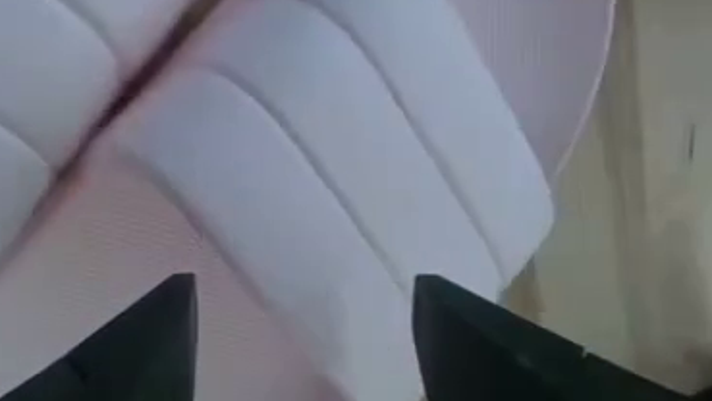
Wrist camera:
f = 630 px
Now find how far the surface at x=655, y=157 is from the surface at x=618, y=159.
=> 1.4 centimetres
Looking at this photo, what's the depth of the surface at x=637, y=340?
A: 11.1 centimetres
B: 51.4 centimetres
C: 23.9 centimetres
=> C
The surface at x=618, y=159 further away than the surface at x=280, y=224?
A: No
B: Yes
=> B
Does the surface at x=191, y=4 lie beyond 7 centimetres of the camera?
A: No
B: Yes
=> B
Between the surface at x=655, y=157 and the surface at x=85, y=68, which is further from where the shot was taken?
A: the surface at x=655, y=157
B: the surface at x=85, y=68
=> A
